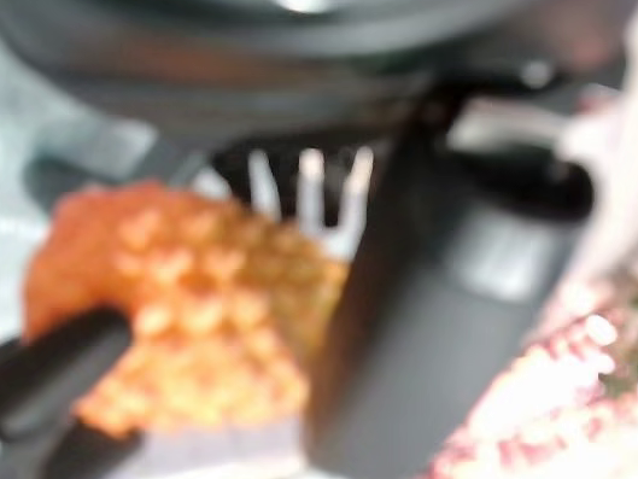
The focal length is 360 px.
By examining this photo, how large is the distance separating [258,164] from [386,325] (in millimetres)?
97

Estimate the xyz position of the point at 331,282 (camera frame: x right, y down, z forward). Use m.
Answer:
(0.005, 0.020, 0.162)

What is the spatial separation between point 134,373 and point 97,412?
3.3 centimetres

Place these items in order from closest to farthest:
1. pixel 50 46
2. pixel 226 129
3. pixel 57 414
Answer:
pixel 50 46
pixel 226 129
pixel 57 414

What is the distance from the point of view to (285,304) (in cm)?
14.6

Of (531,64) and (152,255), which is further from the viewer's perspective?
(152,255)

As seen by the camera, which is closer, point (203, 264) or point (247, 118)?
point (247, 118)

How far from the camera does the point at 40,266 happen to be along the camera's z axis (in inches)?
4.97

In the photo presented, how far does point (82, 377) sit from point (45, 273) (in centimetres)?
4.3

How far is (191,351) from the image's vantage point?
129 mm

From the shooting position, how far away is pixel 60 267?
0.404 feet

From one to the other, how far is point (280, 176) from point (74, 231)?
0.075 meters

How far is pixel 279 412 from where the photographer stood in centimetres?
14.9

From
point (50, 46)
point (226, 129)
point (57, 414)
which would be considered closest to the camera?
point (50, 46)

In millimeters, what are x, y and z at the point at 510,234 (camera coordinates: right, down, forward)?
(26, -1, 49)

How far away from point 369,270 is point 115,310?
0.091 m

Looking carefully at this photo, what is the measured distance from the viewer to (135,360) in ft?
0.411

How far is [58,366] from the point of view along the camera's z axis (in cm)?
10.1

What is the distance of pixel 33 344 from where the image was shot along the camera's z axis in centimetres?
10.5

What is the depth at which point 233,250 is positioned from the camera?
0.141m

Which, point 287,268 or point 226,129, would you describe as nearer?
point 226,129

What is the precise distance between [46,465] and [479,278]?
0.625ft

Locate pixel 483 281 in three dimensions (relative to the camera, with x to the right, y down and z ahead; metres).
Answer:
(0.024, 0.006, 0.052)
